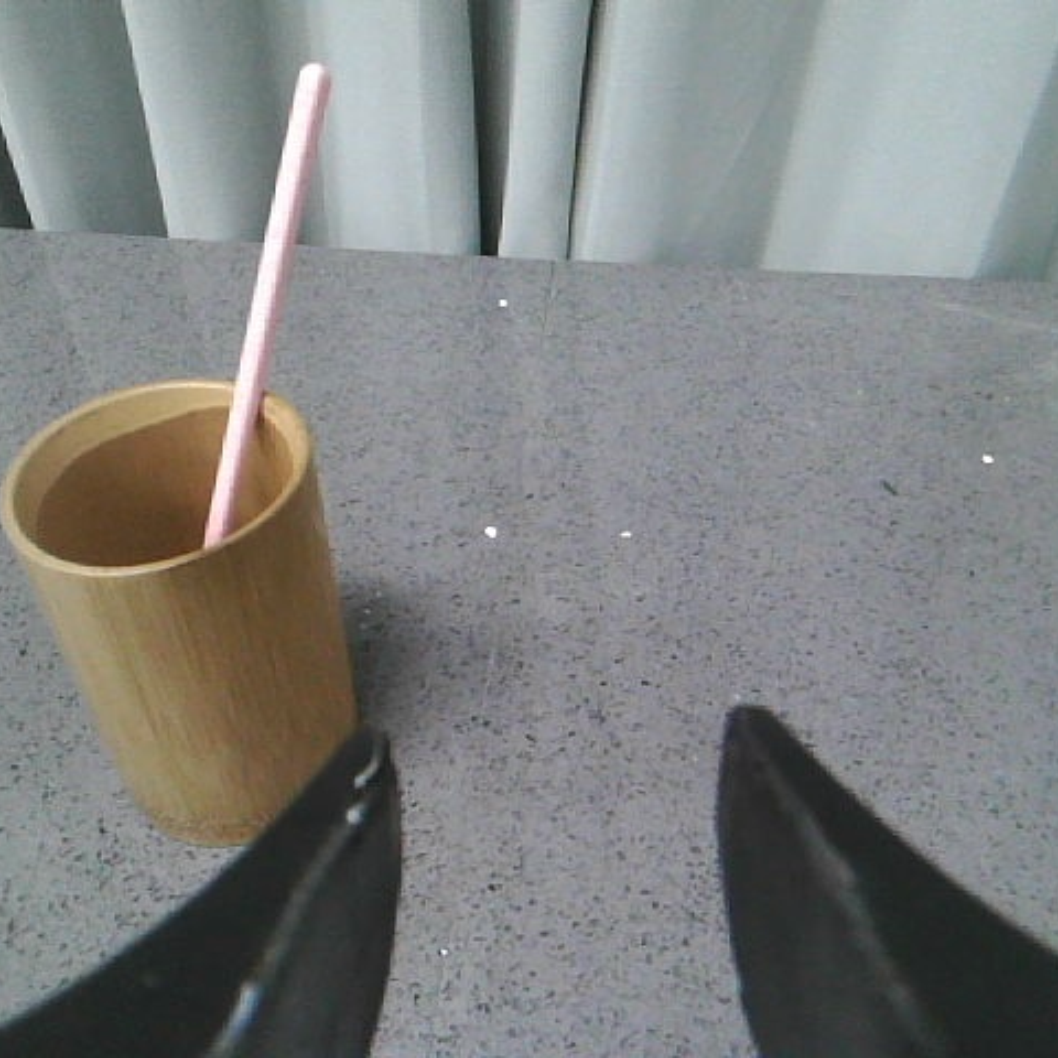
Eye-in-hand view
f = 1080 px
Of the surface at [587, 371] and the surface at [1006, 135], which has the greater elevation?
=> the surface at [1006, 135]
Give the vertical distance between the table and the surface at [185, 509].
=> about 86 millimeters
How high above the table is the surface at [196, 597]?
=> about 119 millimeters
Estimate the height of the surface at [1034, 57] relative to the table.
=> about 123 millimeters
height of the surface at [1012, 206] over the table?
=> about 40 millimeters
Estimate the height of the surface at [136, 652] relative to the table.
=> about 102 millimeters
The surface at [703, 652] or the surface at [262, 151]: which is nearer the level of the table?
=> the surface at [703, 652]
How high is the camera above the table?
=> about 321 millimeters
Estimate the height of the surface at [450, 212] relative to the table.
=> about 24 millimeters
